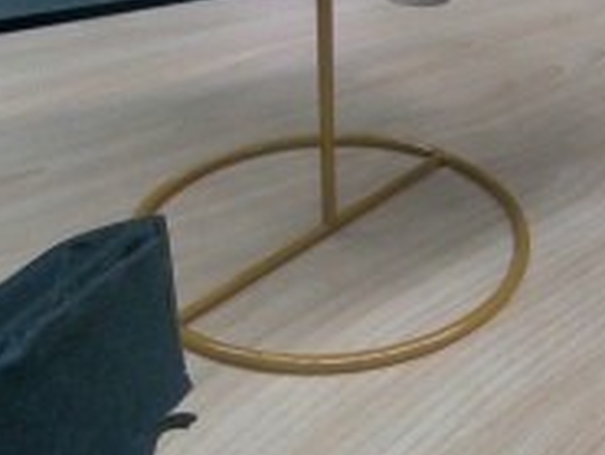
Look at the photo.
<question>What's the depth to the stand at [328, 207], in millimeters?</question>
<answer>284 mm</answer>
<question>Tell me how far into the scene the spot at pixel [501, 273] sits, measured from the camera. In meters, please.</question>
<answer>0.264 m</answer>
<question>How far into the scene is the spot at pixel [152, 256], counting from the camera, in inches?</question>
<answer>3.4 in</answer>
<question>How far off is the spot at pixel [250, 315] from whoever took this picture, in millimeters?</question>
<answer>256 mm</answer>
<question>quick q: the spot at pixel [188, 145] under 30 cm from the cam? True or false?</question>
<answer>false</answer>
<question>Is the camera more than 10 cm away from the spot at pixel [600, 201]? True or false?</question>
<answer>true</answer>
